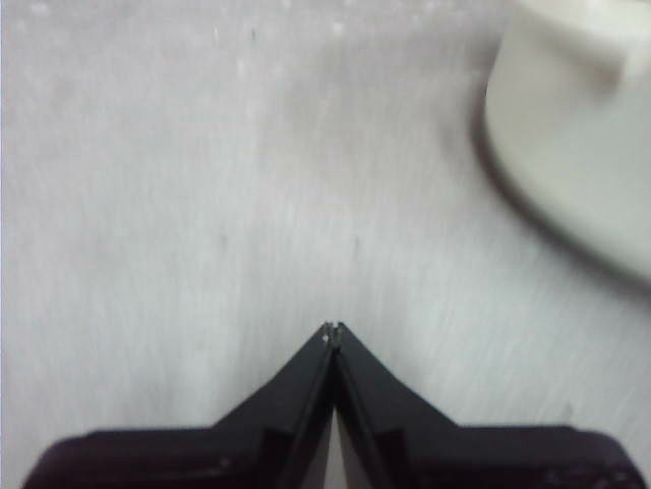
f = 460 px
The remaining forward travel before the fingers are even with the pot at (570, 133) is 9.6 cm.
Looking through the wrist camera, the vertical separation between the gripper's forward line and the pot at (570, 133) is 4.6 cm up.
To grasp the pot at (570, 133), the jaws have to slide right.
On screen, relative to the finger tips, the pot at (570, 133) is higher.
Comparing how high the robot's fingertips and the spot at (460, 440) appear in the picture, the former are higher.
